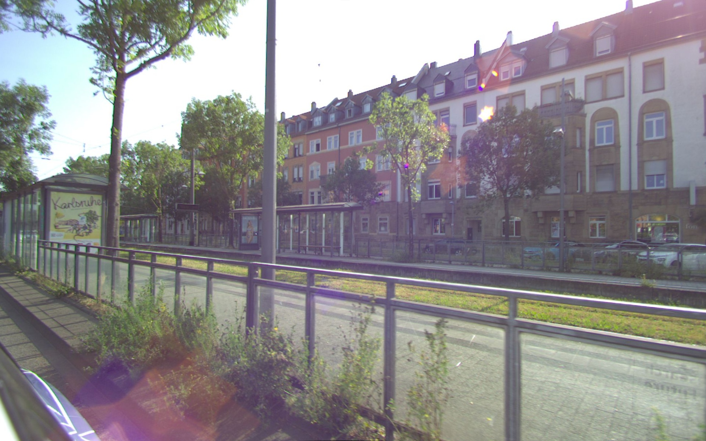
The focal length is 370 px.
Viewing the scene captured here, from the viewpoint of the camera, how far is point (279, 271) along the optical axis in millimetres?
14216

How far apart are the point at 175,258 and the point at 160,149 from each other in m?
15.6

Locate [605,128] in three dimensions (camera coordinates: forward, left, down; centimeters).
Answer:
(2858, -2011, -684)

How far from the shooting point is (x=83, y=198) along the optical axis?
1008 cm

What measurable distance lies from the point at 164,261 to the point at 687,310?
20137 millimetres

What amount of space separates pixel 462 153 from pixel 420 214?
14.3 m

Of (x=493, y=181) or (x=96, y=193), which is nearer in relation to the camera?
(x=96, y=193)

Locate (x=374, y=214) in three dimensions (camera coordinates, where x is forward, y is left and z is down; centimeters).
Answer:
(4279, -315, -49)

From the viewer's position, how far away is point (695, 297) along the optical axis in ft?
26.3

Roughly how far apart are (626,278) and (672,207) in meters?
20.9

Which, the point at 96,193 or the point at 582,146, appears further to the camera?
the point at 582,146

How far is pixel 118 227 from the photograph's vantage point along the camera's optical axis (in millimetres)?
7173

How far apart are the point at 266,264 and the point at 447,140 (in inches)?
385

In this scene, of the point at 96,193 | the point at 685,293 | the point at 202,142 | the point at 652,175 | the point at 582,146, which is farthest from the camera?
the point at 652,175

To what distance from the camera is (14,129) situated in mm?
17630

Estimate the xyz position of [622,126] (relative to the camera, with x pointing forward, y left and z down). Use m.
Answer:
(27.57, -20.68, -6.76)

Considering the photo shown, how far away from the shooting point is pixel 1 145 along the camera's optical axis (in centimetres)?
1608

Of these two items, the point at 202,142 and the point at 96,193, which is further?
the point at 202,142

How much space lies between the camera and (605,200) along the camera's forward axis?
2812 cm

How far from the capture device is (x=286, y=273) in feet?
45.3

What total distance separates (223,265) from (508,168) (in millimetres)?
21186

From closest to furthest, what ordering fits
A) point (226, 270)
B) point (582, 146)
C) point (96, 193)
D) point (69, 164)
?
point (96, 193), point (226, 270), point (582, 146), point (69, 164)

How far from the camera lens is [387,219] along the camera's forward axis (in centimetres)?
4151
